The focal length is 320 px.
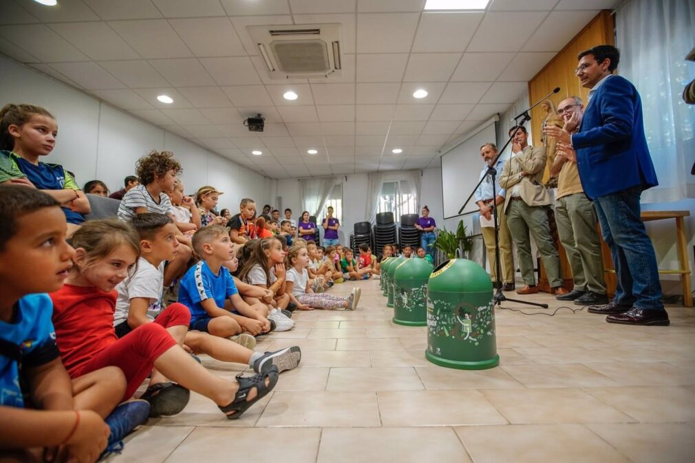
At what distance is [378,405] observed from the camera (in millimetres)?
1013

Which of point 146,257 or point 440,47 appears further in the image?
point 440,47

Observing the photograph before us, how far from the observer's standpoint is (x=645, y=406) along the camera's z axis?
3.18ft

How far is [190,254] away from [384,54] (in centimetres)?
307

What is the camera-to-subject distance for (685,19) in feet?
7.88

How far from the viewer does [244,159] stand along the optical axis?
26.0ft

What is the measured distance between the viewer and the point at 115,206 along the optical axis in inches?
109

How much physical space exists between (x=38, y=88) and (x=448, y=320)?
5355 millimetres

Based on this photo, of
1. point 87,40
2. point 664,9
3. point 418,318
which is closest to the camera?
point 418,318

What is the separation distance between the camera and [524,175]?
3.38 m

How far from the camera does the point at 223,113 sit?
17.2ft

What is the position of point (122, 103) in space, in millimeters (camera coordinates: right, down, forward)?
(-3377, -1924, 4863)

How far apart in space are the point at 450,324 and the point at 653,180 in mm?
1713

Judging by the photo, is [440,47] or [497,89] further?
[497,89]

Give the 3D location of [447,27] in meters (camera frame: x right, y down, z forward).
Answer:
(1.02, -2.08, 3.29)

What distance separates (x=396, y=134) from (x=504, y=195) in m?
3.18

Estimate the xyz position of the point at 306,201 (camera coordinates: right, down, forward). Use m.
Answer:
(-1.30, -0.96, 10.26)

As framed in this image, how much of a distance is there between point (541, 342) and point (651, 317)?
0.85 metres

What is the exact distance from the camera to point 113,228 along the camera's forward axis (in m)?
1.00

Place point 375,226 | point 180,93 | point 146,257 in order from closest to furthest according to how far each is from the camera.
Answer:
1. point 146,257
2. point 180,93
3. point 375,226

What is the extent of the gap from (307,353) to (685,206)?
3.16m

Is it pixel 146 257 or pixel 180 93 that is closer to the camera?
pixel 146 257

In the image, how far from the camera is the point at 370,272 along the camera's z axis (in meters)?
6.97
